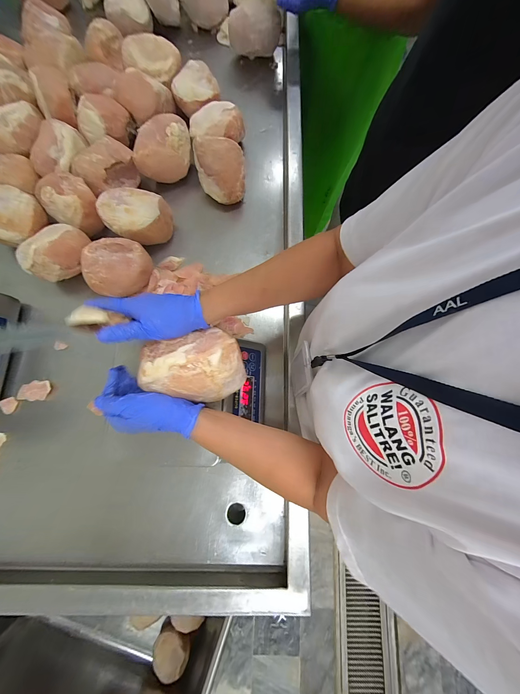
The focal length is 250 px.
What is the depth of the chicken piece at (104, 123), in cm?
61.1
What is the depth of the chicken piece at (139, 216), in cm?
57.5
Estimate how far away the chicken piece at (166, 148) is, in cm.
60.9
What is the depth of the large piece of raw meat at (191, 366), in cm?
36.4
